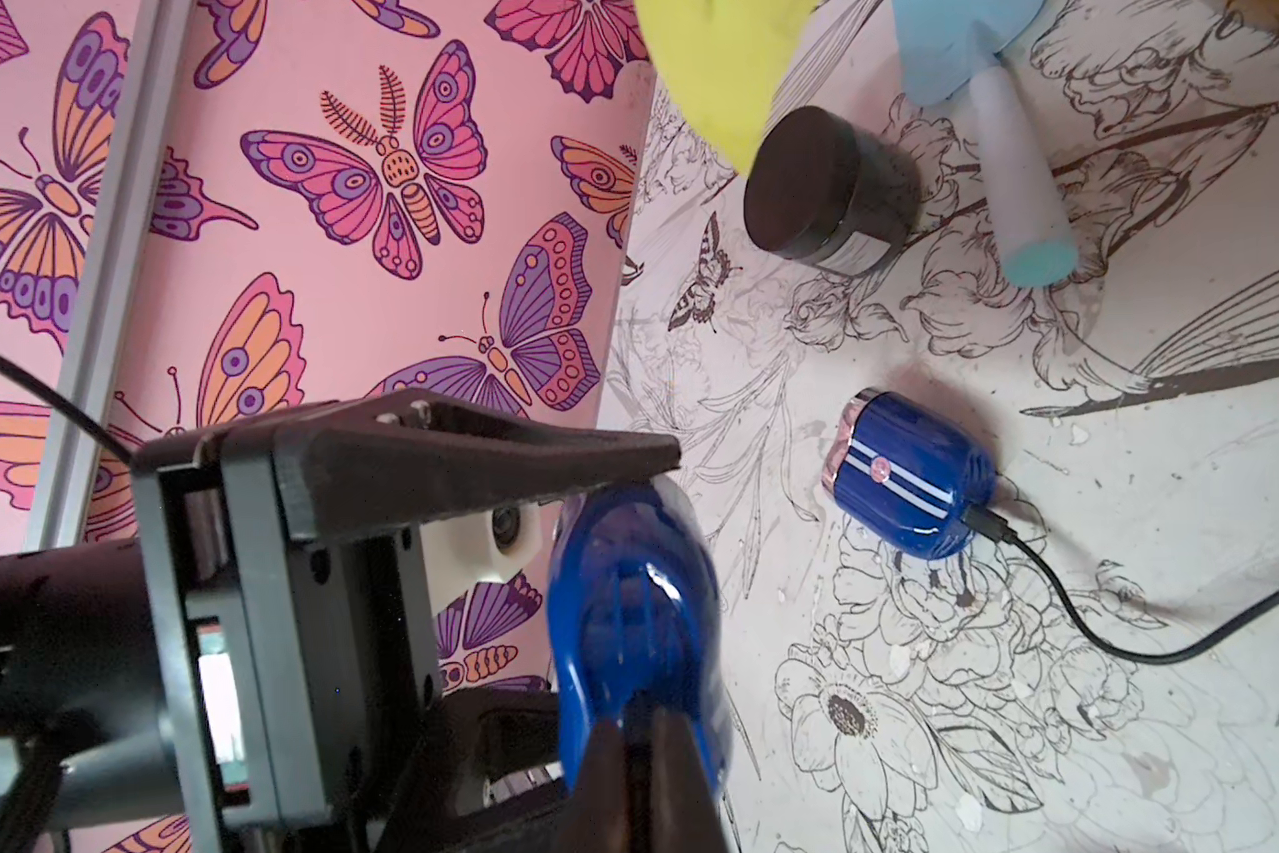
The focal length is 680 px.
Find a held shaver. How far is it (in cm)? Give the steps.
Pixel: (640, 615)
Endpoints: (552, 646), (719, 634)
Size in pixels = sqrt((719 - 552)^2 + (646 - 634)^2) = 167 px
Real size: about 2.8 cm
Distance from the camera = focal length * real size / size in pixels = 680 * 2.8 / 167 = 11.4 cm
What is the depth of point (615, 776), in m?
0.081
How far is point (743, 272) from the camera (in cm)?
46.3
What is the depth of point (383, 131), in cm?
61.7
